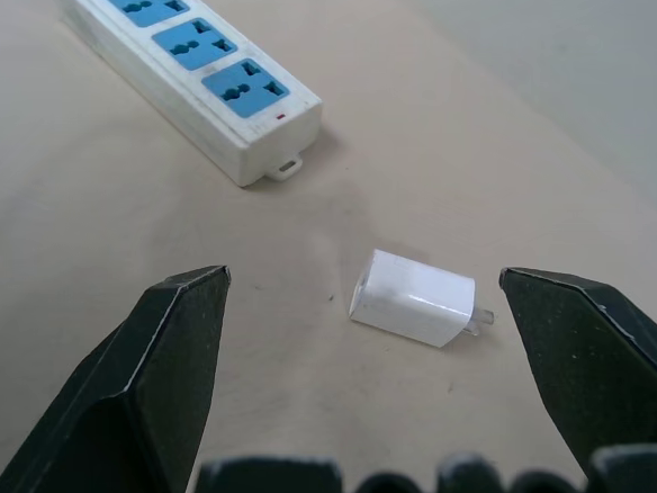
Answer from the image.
What depth does the camera see the point at (198, 222) at? (in centimetres)
The point at (198, 222) sits about 22.0cm away.
Tell me the distance from the viewpoint to the point at (379, 342). (in centimetres)
The depth is 21.0cm.
I need the actual distance from the point at (386, 193) to the point at (241, 42), not the on-screen one. (in centimetres)
Somewhere around 11.9cm.
